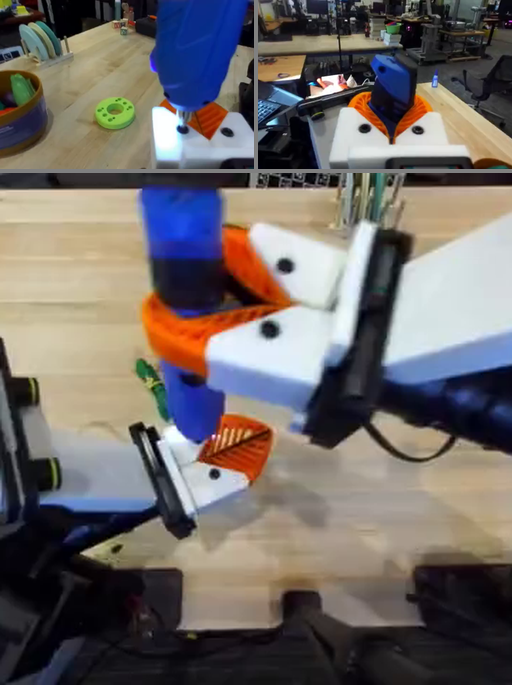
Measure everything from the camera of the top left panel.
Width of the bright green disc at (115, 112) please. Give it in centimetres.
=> Close to 8.4 centimetres.
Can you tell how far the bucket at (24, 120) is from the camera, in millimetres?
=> 274 millimetres, roughly.
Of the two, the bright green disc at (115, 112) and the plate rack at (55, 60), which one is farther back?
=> The plate rack, it's more distant.
